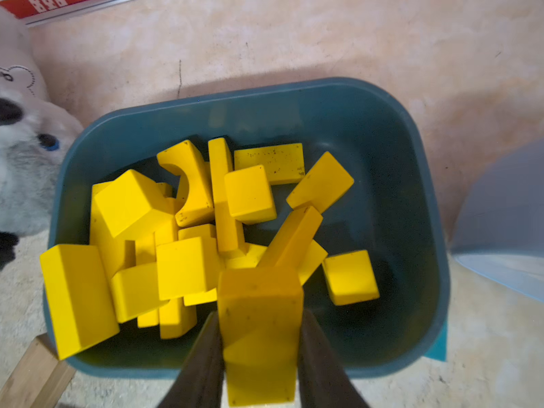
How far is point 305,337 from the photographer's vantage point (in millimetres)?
80

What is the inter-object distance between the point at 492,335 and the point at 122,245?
272mm

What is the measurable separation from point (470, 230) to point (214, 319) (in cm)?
17.8

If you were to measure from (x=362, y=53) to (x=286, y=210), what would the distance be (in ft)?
0.53

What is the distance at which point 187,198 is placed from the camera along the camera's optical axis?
17.1cm

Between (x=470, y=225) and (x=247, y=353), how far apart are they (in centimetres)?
17.3

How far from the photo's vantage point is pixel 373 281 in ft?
0.51

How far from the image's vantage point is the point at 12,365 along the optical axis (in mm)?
196

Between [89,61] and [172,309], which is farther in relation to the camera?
[89,61]

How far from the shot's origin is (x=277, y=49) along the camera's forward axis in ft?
0.76

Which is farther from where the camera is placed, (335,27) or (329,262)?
(335,27)

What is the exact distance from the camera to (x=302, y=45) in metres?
0.23

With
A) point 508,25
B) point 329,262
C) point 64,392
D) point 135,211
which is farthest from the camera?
point 508,25

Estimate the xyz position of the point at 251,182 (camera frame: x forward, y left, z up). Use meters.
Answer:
(0.147, 0.013, 0.013)

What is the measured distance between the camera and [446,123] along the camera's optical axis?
203mm

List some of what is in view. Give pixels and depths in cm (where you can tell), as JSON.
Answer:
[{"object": "teal bin", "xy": [389, 198]}, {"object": "pale blue lid", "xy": [523, 218], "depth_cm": 12.8}]

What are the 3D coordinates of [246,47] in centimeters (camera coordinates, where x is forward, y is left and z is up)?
(23.6, 2.7, 15.3)

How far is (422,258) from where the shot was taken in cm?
14.3
